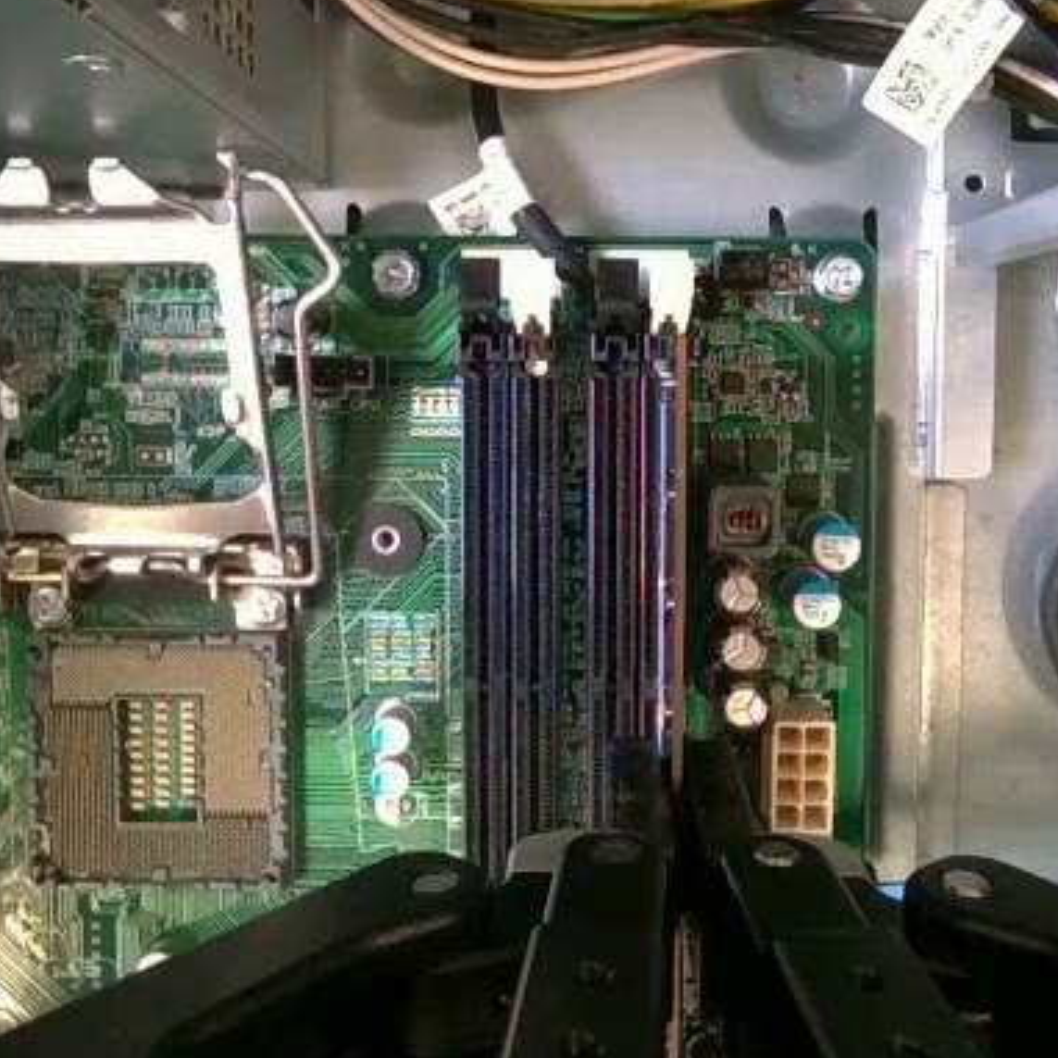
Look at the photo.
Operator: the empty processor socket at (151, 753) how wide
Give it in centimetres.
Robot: 3.8
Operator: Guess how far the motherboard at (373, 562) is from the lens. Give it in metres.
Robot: 0.181
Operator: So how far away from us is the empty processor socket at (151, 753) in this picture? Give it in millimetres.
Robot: 182
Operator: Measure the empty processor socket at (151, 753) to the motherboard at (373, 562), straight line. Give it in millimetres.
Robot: 50
